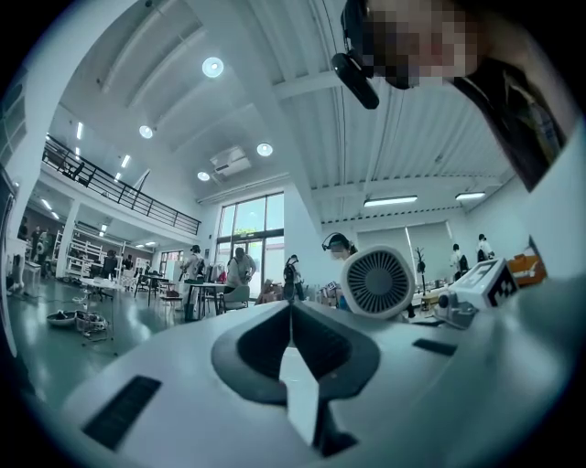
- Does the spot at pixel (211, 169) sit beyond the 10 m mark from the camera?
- No.
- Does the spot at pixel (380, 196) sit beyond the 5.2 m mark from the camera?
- No.
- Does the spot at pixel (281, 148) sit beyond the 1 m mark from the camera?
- Yes.
